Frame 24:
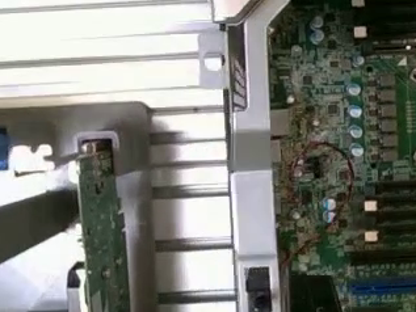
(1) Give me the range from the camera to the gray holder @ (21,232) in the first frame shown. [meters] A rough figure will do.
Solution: 0.32 meters
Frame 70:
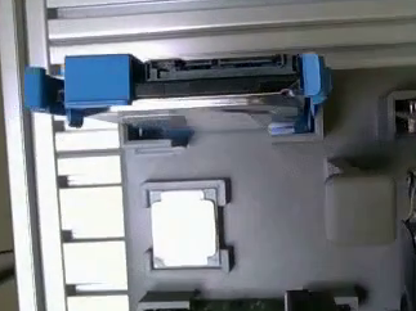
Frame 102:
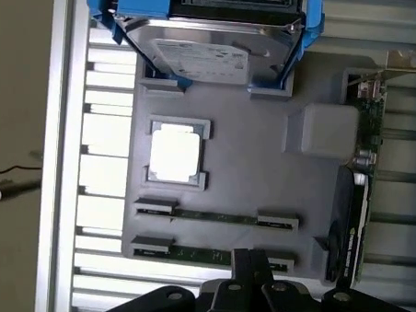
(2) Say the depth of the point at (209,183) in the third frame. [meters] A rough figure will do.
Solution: 0.34 meters
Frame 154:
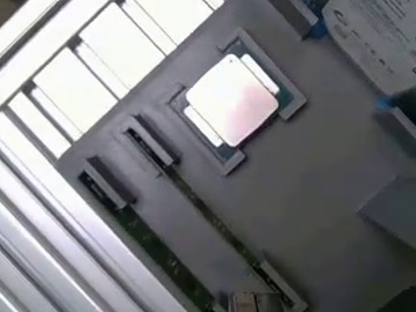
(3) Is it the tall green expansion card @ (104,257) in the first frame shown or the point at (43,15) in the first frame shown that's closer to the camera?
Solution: The tall green expansion card @ (104,257) in the first frame shown
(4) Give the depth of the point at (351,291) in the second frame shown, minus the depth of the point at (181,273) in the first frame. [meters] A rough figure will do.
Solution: -0.06 meters
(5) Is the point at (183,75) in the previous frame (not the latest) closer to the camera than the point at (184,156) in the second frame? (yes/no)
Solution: Yes
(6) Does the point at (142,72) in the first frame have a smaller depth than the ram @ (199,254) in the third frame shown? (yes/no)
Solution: No
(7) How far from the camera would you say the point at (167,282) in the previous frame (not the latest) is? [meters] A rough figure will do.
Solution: 0.35 meters
